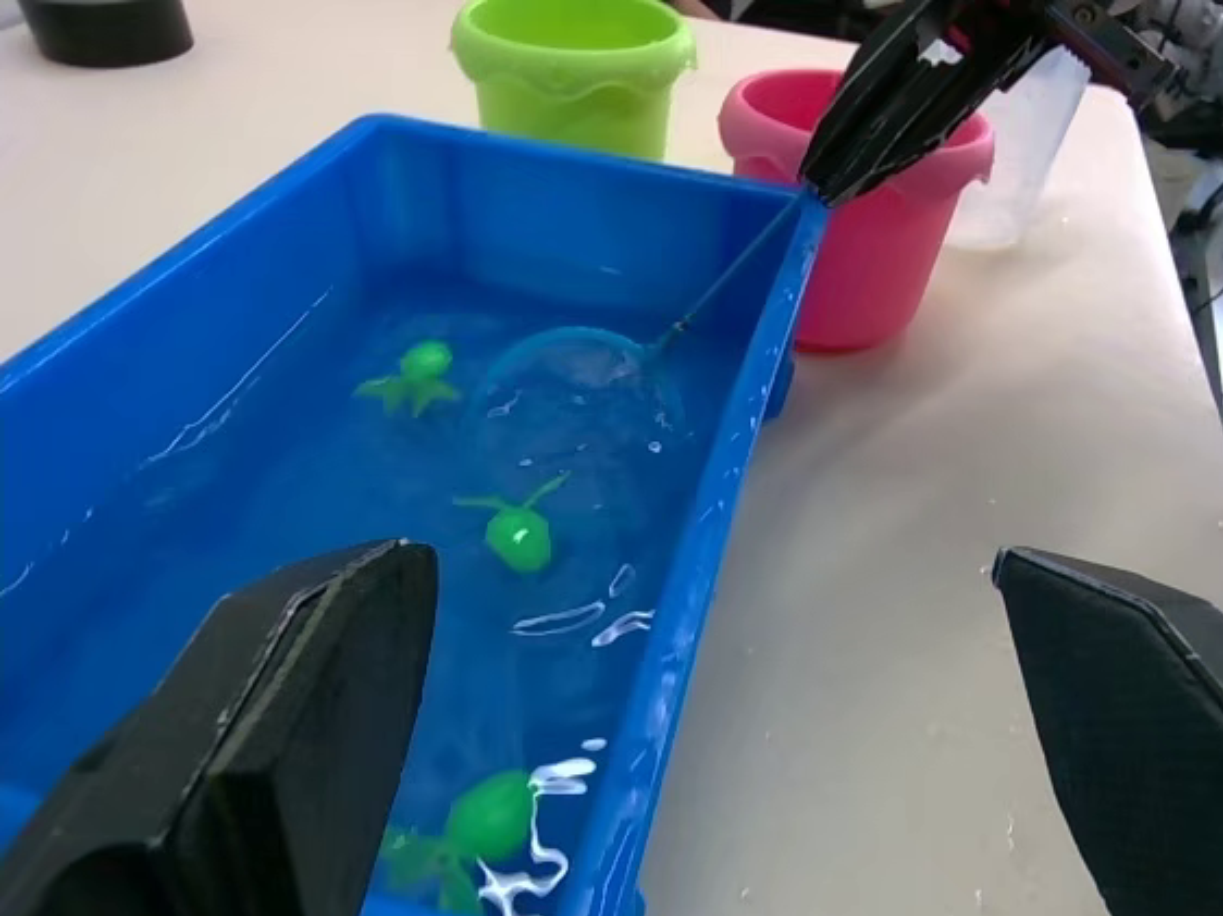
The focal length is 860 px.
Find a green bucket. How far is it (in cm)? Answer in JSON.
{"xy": [562, 70], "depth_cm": 34.9}
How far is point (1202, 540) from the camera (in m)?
0.34
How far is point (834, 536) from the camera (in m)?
0.31
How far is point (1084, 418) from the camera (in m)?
0.39
